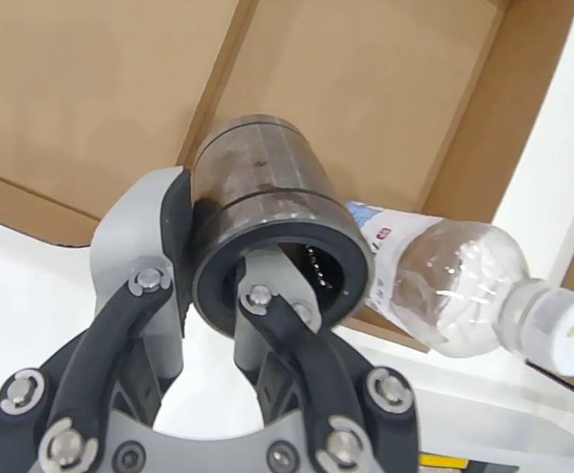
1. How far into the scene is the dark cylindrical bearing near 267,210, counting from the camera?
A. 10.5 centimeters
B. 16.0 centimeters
A. 10.5 centimeters
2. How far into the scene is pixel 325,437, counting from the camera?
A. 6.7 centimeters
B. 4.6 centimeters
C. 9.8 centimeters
A. 6.7 centimeters
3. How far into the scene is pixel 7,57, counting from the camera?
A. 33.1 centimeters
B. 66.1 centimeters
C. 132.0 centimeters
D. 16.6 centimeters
D. 16.6 centimeters
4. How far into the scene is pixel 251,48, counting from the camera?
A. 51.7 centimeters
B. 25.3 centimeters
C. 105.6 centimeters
B. 25.3 centimeters
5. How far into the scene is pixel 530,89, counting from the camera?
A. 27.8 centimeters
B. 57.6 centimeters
A. 27.8 centimeters
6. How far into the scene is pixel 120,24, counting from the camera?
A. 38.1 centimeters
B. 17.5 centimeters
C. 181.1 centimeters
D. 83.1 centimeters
B. 17.5 centimeters
